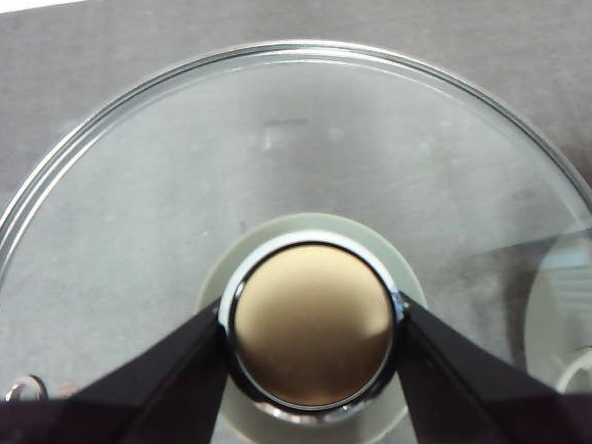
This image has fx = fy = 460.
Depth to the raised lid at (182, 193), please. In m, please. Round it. Somewhere near 0.43 meters.
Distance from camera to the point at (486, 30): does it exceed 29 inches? no
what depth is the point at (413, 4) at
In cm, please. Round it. 48 centimeters from the camera.
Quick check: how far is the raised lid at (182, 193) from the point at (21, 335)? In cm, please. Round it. That's roughly 18 centimeters.
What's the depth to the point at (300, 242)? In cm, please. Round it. The point at (300, 242) sits about 11 centimeters away.
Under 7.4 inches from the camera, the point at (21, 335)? no
